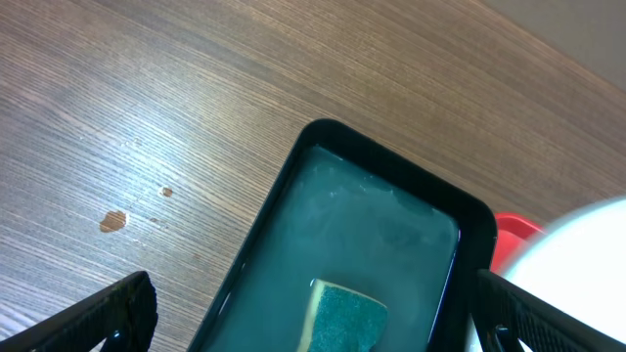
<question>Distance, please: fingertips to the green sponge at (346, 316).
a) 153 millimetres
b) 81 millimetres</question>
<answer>a) 153 millimetres</answer>
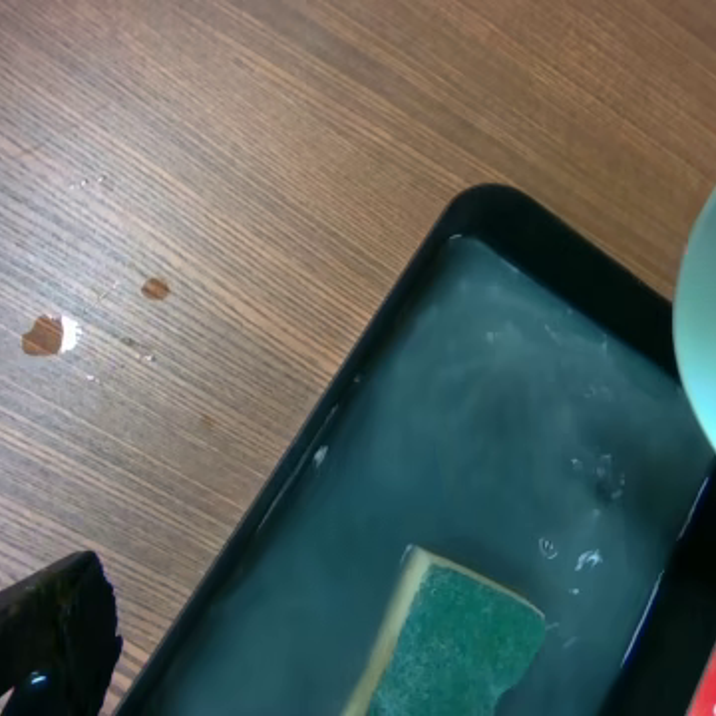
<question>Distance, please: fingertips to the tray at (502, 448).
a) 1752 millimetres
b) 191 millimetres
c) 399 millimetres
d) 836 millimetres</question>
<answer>b) 191 millimetres</answer>
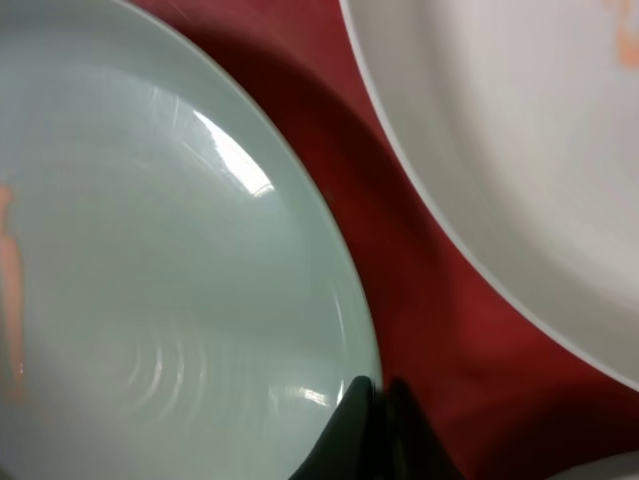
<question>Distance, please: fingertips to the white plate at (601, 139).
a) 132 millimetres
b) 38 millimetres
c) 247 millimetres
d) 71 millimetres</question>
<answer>d) 71 millimetres</answer>
